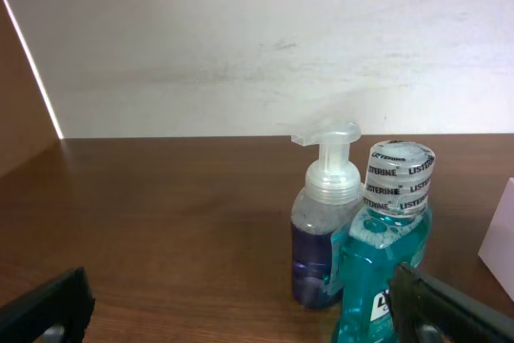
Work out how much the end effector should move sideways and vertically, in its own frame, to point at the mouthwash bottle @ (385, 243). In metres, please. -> Right 0.08 metres, down 0.03 metres.
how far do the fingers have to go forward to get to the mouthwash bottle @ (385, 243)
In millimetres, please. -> 58 millimetres.
